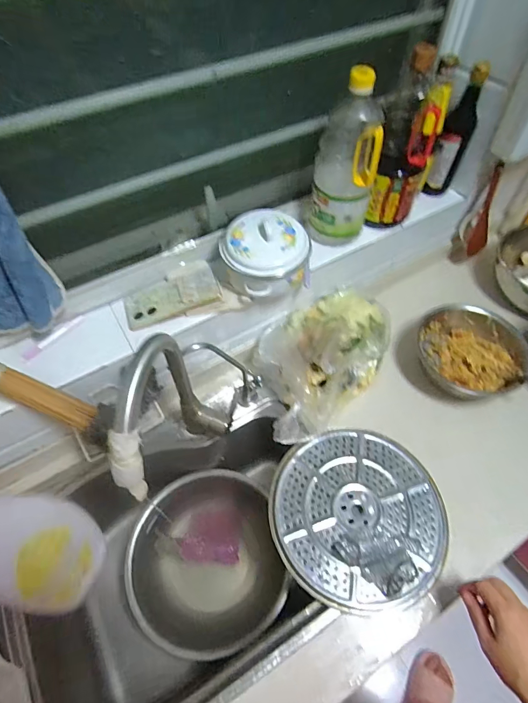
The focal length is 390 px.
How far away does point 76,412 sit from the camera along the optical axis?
23.73 inches

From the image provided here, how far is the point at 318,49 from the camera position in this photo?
1.928 ft

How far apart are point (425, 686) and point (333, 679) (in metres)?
0.862

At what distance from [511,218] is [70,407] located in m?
1.232

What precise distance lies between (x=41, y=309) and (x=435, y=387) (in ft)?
2.414

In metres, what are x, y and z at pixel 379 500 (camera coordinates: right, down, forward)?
(0.198, 0.257, 0.664)

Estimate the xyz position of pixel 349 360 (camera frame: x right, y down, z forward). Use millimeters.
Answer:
(173, 19, 779)

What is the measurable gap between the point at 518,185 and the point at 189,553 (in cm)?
122.0

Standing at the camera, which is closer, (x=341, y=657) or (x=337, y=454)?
(x=341, y=657)

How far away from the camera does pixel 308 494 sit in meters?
0.665

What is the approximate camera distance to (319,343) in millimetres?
746

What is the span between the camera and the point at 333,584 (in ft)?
1.935

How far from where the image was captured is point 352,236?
79.4 cm

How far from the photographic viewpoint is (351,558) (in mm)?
588

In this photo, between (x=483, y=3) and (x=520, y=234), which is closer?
(x=483, y=3)

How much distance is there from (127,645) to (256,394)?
535 mm

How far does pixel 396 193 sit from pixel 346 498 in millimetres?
595

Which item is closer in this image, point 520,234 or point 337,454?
point 337,454

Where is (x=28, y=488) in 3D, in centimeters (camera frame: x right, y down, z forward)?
(-41.7, 24.3, 68.2)

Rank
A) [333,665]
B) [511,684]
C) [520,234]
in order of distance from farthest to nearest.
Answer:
[520,234]
[333,665]
[511,684]

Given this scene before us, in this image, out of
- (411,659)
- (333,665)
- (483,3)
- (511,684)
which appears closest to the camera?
(511,684)

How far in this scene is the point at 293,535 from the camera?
625mm

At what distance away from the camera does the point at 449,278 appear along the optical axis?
3.450ft
